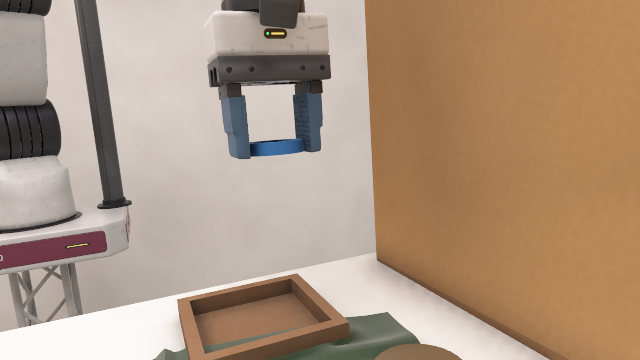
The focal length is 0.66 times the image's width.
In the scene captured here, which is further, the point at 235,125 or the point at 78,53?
the point at 78,53

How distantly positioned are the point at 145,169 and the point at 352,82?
0.952 metres

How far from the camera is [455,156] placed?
1.183ft

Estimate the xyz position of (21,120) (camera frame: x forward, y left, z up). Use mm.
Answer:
(975, 679, 135)

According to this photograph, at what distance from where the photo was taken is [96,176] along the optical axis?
62.01 inches

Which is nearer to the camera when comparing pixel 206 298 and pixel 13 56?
pixel 206 298

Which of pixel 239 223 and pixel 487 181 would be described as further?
pixel 239 223

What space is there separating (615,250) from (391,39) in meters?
0.274

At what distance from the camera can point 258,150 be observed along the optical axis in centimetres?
36.0

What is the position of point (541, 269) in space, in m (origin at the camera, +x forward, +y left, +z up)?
(0.294, -0.152, -0.061)

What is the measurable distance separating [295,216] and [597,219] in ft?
5.503

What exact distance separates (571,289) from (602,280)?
2.3cm

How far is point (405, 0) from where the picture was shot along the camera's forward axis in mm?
398

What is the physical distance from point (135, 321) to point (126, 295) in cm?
143.3

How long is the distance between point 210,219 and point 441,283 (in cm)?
147.0

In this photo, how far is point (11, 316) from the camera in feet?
4.999

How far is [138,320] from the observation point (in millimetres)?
397

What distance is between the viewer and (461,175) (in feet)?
1.170

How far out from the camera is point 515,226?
1.019 ft

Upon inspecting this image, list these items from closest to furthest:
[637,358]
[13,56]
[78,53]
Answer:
1. [637,358]
2. [13,56]
3. [78,53]

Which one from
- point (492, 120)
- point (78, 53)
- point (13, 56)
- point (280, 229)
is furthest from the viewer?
point (280, 229)

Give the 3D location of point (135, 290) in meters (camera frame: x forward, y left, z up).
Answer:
(1.677, 0.722, -0.432)

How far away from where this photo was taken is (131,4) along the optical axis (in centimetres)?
155.1
